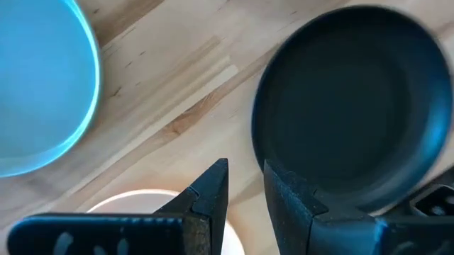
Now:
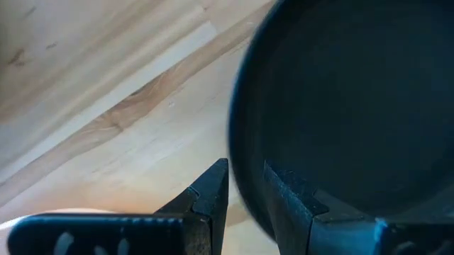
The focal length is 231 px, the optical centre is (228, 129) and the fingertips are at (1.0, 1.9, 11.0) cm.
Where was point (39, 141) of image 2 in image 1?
[124, 145]
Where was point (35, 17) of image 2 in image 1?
[130, 67]
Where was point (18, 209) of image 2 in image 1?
[103, 195]
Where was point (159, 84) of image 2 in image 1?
[203, 103]
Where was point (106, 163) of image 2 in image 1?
[168, 158]
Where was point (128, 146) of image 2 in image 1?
[182, 145]
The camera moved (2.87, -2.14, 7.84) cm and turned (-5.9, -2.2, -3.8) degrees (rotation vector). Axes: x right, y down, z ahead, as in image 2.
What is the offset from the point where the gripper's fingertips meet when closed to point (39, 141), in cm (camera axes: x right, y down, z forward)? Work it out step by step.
Same point in image 1: (124, 145)
Lens distortion: small
Without the rotation = (124, 145) rotated by (5.9, 2.2, 3.8) degrees = (134, 115)
Disparity in x = 134 - 39 = 95 px
Pixels from centre = 134 - 228 = -94 px
Depth = (focal length · move right - pixels from centre · move ahead) / disparity = (231 · 2.87 - (-94) · 7.84) / 95 = (662.97 - (-736.96)) / 95 = 1399.93 / 95 = 14.7 cm
Right of the camera ≈ -12.2 cm
Down from the camera ≈ 0.8 cm
From the fingertips = (right, down, depth) - fingertips = (-12.2, 0.8, 14.7) - (1.0, 1.9, 11.0) = (-13.2, -1.1, 3.7) cm
Between the fingers? no
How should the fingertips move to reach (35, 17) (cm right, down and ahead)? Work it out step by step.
Same point in image 1: (130, 67)
Lens distortion: small
Without the rotation = (130, 67) rotated by (5.9, 2.2, 3.8) degrees = (142, 36)
Disparity in x = 142 - 35 = 107 px
Pixels from centre = 142 - 228 = -86 px
Depth = (focal length · move right - pixels from centre · move ahead) / disparity = (231 · 2.87 - (-86) · 7.84) / 107 = (662.97 - (-674.24)) / 107 = 1337.21 / 107 = 12.5 cm
Right of the camera ≈ -10.6 cm
Down from the camera ≈ -6.2 cm
From the fingertips = (right, down, depth) - fingertips = (-10.6, -6.2, 12.5) - (1.0, 1.9, 11.0) = (-11.6, -8.1, 1.5) cm
Between the fingers? no
